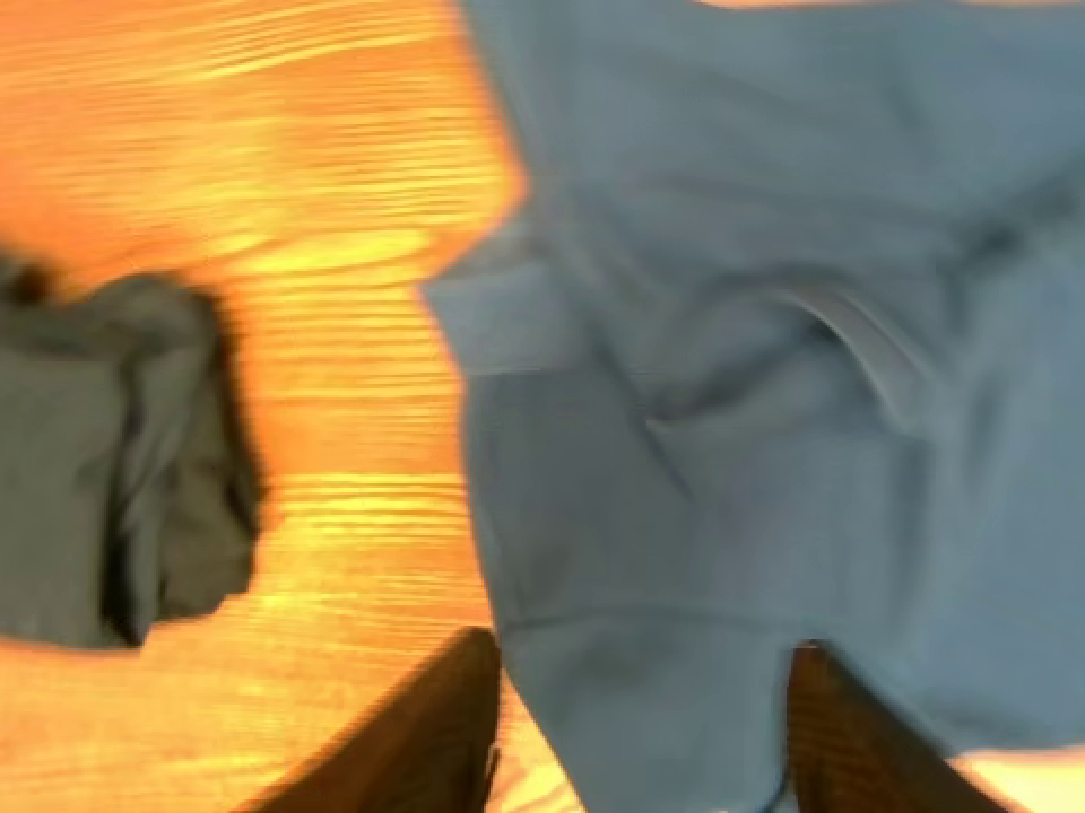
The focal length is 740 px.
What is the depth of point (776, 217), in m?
0.340
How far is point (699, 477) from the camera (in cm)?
36.0
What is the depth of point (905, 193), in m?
0.332
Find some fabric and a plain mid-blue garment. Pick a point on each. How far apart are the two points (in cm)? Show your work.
Fabric: at (91, 495), depth ≈ 32.3 cm
Plain mid-blue garment: at (905, 315), depth ≈ 33.9 cm
Gap in the image plane ≈ 37.5 cm
Depth gap = 33.9 - 32.3 = 1.6 cm
Straight-line distance = sqrt(gap in the image plane^2 + depth gap^2) = sqrt(37.5^2 + 1.6^2) = 37.5 cm
